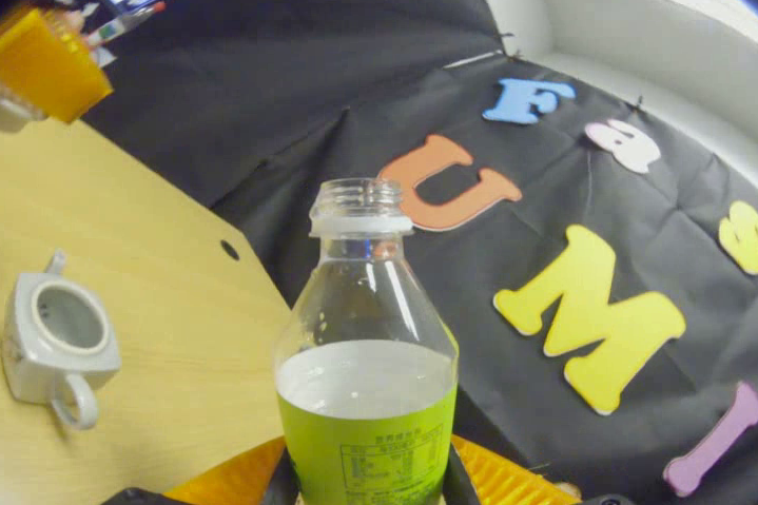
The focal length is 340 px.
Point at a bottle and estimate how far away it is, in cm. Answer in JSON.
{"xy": [368, 351], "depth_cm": 9.1}
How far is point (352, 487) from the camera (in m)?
0.088
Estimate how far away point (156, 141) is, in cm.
73.4
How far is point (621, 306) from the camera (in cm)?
57.0
